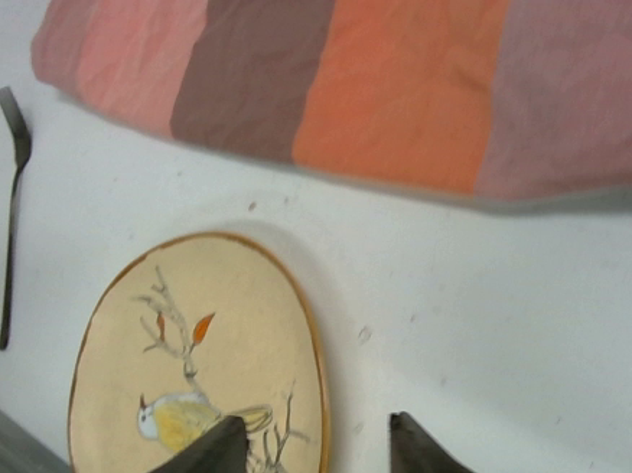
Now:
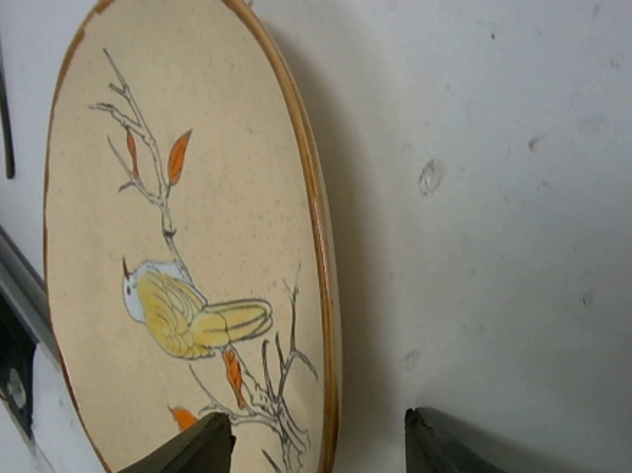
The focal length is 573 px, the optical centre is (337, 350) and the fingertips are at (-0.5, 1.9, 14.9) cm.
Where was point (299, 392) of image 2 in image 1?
[293, 455]
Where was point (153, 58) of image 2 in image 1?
[192, 273]
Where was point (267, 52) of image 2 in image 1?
[285, 273]
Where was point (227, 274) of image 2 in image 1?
[238, 394]
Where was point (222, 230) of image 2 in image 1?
[236, 368]
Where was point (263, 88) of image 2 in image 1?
[277, 290]
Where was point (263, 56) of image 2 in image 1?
[280, 275]
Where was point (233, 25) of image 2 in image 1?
[261, 261]
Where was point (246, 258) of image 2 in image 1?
[253, 383]
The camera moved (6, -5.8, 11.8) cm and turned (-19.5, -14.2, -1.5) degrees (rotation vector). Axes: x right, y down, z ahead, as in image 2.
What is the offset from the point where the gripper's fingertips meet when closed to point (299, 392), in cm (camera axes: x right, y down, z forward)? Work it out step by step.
Match in image 1: (293, 455)
Lens distortion: small
Corrected for the turn = (293, 455) rotated by (19.5, 14.2, 1.5) degrees = (437, 258)
Disparity in x = 437 − 299 = 138 px
Pixels from centre = 437 − 337 = 100 px
Depth = (focal length × move right − pixels from centre × move ahead) ÷ disparity = (573 × 6 − 100 × 11.8) ÷ 138 = (3438 − 1180) ÷ 138 = 2258 ÷ 138 = 16.4 cm
Right of the camera = (x − centre x) × depth ÷ focal length = (299 − 337) × 16.4 ÷ 573 = -1.1 cm
Down from the camera = (y − centre y) × depth ÷ focal length = (392 − 350) × 16.4 ÷ 573 = 1.2 cm
From the fingertips = (right, down, depth) − fingertips = (-1.1, 1.2, 16.4) − (-0.5, 1.9, 14.9) = (-0.6, -0.7, 1.5) cm
Would the fingertips close on that exact spot? maybe
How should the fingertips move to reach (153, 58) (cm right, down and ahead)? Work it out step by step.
Match in image 1: (192, 273)
Lens distortion: small
Corrected for the turn = (192, 273) rotated by (19.5, 14.2, 1.5) degrees = (335, 59)
Disparity in x = 335 − 153 = 182 px
Pixels from centre = 335 − 337 = -2 px
Depth = (focal length × move right − pixels from centre × move ahead) ÷ disparity = (573 × 6 − (-2) × 11.8) ÷ 182 = (3438 − (-23.6)) ÷ 182 = 3461.6 ÷ 182 = 19.0 cm
Right of the camera ≈ -6.2 cm
Down from the camera ≈ -9.8 cm
From the fingertips = (right, down, depth) − fingertips = (-6.2, -9.8, 19.0) − (-0.5, 1.9, 14.9) = (-5.7, -11.7, 4.1) cm
Would the fingertips close on that exact spot? no
